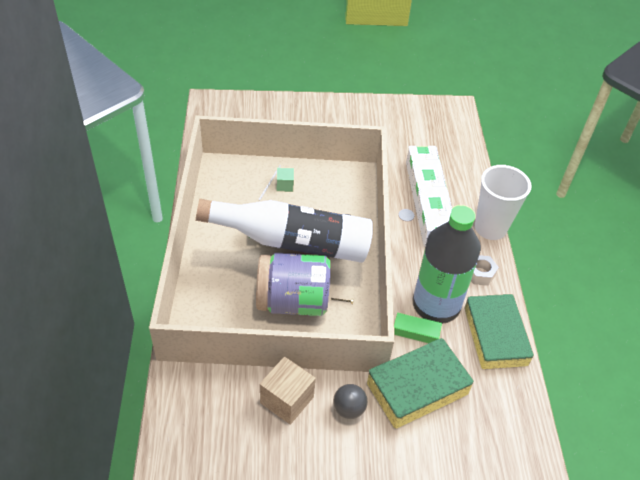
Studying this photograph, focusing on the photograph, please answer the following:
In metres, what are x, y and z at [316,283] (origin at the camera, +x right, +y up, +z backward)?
(-0.005, -0.056, -0.955)

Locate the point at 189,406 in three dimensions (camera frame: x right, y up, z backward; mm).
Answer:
(-162, -207, -918)

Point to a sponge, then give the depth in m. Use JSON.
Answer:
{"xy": [419, 382], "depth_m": 0.918}

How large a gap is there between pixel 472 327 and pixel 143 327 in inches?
43.87

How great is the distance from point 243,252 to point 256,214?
13.1 centimetres

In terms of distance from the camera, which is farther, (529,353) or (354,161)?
(354,161)

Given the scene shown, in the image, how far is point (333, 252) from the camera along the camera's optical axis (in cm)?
98.2

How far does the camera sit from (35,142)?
111.7cm

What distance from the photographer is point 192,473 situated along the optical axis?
86.3 centimetres

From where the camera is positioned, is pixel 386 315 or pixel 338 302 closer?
pixel 386 315

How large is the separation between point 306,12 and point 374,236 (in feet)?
6.447

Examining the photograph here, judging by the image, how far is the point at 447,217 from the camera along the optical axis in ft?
3.597

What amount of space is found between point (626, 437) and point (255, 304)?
1168mm

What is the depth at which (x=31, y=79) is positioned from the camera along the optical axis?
109.5 centimetres

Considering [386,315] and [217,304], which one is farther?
[217,304]

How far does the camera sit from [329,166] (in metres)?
1.205

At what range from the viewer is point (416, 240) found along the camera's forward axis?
1.114 m

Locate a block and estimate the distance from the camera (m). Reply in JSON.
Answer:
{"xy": [416, 328], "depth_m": 0.988}

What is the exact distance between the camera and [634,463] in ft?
5.635
